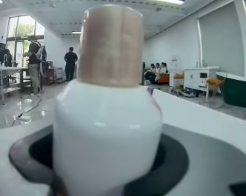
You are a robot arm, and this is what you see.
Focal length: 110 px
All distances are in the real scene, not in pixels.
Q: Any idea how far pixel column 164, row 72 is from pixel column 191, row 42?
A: Roughly 1780 millimeters in a straight line.
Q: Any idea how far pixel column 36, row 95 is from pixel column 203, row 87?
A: Roughly 4528 millimeters in a straight line.
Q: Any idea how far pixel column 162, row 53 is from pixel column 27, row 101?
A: Roughly 5556 millimeters in a straight line.
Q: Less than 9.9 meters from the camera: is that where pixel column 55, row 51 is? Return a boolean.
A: true
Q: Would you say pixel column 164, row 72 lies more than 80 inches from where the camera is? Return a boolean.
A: true
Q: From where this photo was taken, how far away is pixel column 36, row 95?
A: The camera is 2512 millimeters from pixel column 36, row 95.
